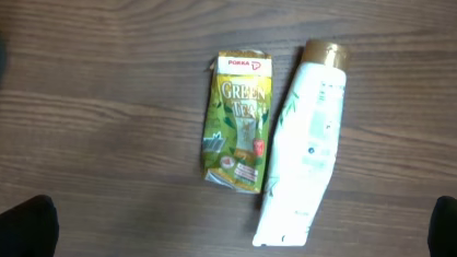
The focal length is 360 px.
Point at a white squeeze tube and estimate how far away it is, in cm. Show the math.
Location: (307, 131)
Opposite edges: (285, 245), (325, 42)
Size in pixels = sqrt((325 - 285)**2 + (245 - 42)**2) = 207 px
Physical size ~ 20.4 cm
Distance = focal length * physical size / size in pixels = 360 * 20.4 / 207 = 35.5 cm
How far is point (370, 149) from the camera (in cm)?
39.4
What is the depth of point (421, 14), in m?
0.414
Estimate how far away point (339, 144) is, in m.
0.391
